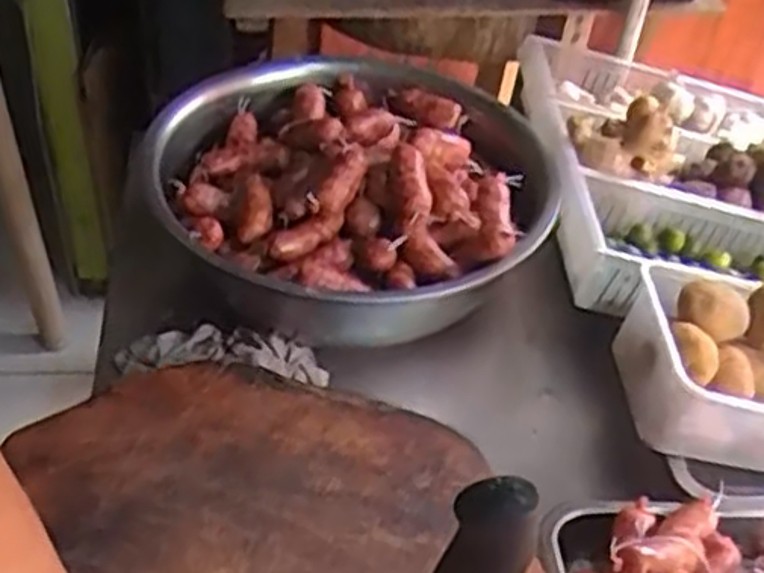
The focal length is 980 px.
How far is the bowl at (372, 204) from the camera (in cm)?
91.5
